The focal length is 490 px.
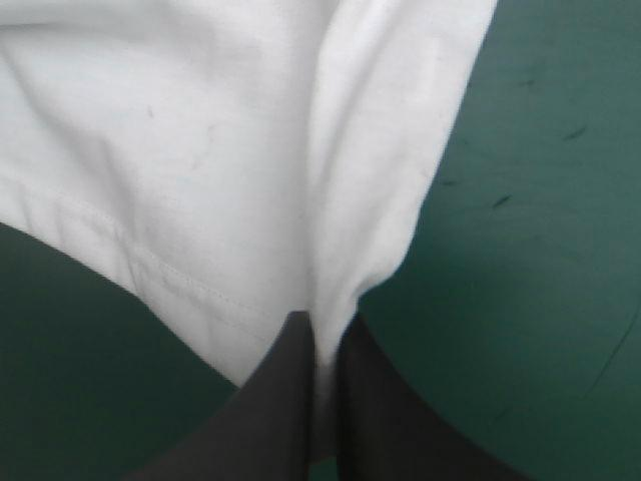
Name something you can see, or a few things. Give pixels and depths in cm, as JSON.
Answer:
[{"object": "T-shirt", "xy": [221, 150], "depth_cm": 17.0}]

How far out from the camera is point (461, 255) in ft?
0.556

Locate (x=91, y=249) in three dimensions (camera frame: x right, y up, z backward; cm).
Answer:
(-8.3, -1.2, -18.1)

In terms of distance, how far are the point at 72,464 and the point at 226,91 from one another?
15.9 centimetres

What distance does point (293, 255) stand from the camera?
0.168m

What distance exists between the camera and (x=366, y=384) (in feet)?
0.282

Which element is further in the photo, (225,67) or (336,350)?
(225,67)

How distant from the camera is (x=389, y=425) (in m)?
0.073

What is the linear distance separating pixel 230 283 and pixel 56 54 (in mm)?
97

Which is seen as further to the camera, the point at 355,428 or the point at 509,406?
the point at 509,406

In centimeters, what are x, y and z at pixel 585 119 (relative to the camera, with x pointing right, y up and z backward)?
(8.5, 3.1, -16.0)

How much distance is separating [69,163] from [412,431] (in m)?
0.155

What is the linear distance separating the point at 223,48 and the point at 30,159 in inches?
3.20

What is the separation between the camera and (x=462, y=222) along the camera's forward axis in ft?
0.553

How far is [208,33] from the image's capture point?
0.161 m

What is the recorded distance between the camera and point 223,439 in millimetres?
68

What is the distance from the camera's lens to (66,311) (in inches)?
7.46
